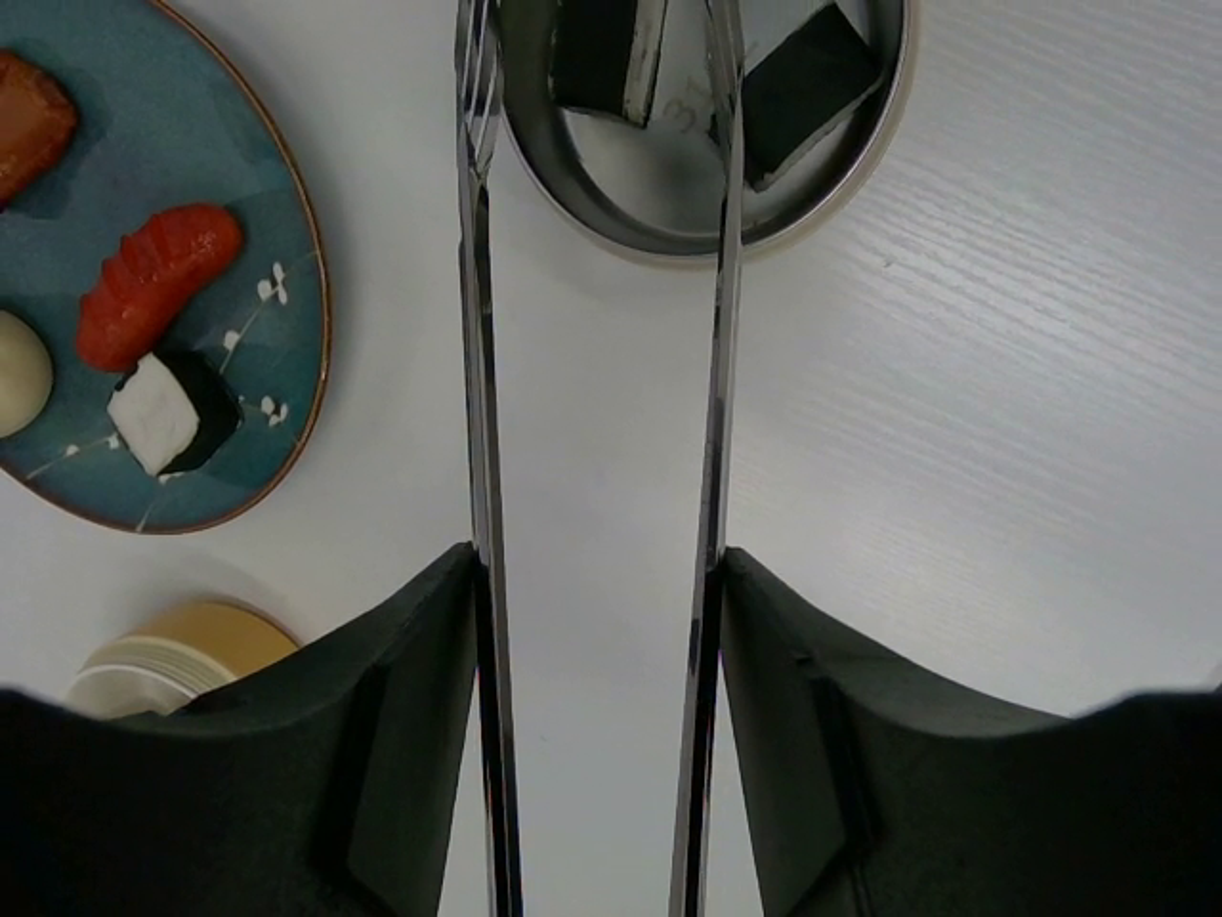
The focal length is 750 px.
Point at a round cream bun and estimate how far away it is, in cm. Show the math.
Location: (16, 373)
Endpoints: (26, 325), (26, 426)
Size in pixels = 426 − 325 = 101 px
True size ≈ 4.3 cm
Depth = focal length × true size ÷ size in pixels = 750 × 4.3 ÷ 101 = 31.9 cm
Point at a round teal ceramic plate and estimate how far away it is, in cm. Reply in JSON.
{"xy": [191, 134], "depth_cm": 27.4}
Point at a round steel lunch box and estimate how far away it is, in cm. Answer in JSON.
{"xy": [650, 211], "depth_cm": 25.3}
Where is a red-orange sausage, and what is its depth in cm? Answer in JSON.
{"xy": [157, 277], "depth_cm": 27.5}
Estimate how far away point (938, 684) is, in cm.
8.2
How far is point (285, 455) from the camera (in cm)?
29.2
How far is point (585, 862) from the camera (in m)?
0.364
